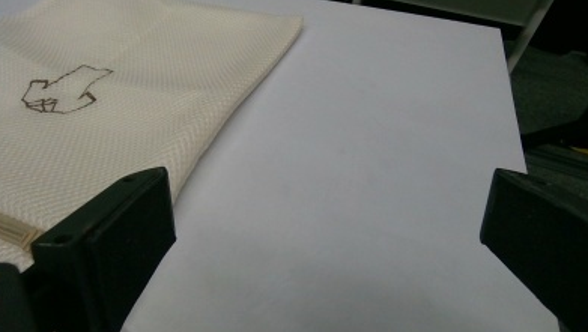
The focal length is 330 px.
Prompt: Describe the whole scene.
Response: A cream-coloured textured cloth with a dark brown outline on it lies on the left side of a plain white tabletop. Two black gripper fingers reach in from the lower left and right, with mostly bare table between them. Beyond the table's edge, the background is dark, with a pale leg-like bar at the upper right.

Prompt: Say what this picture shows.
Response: It shows a gripper's view of a white table with a cream textured cloth on its left side.

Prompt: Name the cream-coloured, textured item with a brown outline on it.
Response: It looks like a piece of woven cloth.

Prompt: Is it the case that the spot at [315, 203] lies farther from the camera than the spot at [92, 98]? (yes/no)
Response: No.

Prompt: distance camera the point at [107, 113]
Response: About 24.7cm.

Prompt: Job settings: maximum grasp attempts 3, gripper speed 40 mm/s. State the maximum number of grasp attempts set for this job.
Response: The maximum is 3 grasp attempts.

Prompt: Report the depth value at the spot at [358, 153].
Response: About 23.1cm.

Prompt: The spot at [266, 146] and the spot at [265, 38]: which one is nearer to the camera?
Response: The spot at [266, 146].

